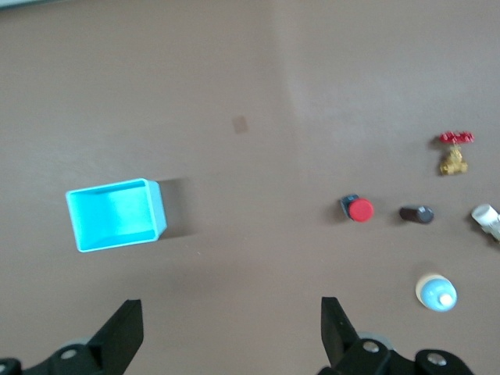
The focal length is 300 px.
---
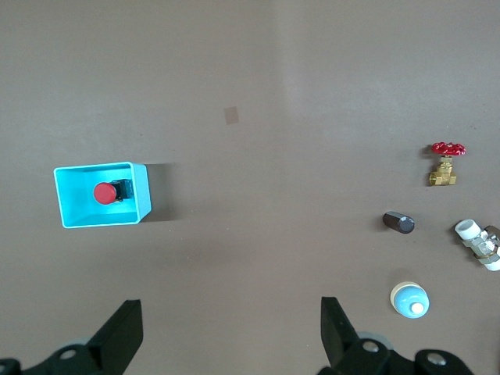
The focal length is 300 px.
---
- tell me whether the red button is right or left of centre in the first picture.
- right
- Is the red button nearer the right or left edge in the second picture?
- left
